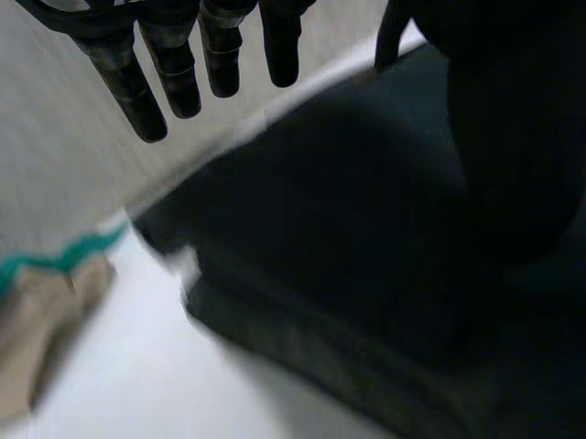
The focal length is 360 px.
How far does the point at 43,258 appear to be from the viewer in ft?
1.20

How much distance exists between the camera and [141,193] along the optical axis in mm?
610

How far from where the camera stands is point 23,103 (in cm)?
50.3

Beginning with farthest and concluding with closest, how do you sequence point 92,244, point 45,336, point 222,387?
point 92,244 → point 45,336 → point 222,387

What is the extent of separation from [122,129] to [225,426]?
537 mm

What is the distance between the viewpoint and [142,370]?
8.55 inches

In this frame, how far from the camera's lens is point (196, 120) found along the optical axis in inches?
24.80

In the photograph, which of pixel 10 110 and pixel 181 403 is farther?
pixel 10 110

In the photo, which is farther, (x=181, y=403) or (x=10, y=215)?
(x=10, y=215)

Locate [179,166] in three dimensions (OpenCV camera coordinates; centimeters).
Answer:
(-20.2, -9.8, 63.3)

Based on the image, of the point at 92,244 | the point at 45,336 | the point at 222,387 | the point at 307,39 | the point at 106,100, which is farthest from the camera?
the point at 307,39

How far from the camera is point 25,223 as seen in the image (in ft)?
1.75

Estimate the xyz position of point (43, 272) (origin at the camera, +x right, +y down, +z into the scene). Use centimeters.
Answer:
(-23.3, 4.6, 33.1)

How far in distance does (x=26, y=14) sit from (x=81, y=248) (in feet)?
1.11

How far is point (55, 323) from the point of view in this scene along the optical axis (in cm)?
26.7

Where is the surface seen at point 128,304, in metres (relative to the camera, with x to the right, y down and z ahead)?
(-0.136, 0.067, 0.294)

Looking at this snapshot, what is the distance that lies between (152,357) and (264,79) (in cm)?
57.8

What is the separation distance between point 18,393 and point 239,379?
0.16m

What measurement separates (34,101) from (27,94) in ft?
0.04

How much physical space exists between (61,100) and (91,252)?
10.22 inches

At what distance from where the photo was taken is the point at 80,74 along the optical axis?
529 mm

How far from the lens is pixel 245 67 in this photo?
0.66m

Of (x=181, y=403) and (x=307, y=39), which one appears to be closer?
(x=181, y=403)
